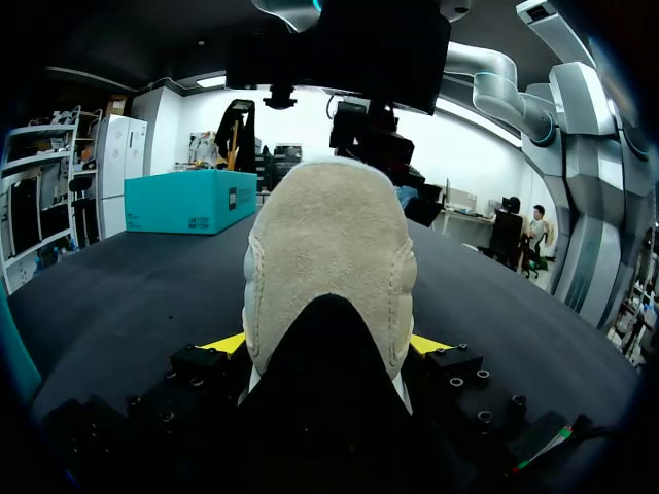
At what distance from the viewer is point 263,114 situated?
268.3cm

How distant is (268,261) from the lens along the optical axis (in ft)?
0.269

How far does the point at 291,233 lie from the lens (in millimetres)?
83

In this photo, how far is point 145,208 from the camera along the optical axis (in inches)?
14.91

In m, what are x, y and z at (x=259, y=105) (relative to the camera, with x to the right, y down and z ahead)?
(-1.033, -2.235, 2.653)

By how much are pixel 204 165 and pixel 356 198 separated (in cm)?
360.1

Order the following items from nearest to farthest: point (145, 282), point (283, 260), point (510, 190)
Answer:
point (283, 260), point (145, 282), point (510, 190)

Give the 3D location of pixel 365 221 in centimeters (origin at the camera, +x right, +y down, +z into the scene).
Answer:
(1.4, -1.2, 8.3)

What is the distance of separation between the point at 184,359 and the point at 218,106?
151.90 inches

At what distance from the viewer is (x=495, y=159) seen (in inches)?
115.77

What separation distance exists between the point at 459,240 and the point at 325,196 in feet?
13.887

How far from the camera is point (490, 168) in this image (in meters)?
3.014

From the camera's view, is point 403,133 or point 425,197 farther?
point 403,133

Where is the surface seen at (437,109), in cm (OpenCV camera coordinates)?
(177.1, -231.3, 264.4)

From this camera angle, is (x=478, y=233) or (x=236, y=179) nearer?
(x=236, y=179)

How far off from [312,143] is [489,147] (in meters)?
3.254

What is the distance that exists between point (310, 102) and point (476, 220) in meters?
3.155

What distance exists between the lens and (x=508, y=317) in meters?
0.190

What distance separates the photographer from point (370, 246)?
0.082 m

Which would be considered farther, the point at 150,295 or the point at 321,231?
the point at 150,295

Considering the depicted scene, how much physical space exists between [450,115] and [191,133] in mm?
4333

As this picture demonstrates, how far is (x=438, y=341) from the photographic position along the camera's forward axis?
0.161 meters

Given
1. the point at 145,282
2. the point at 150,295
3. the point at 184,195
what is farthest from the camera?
the point at 184,195
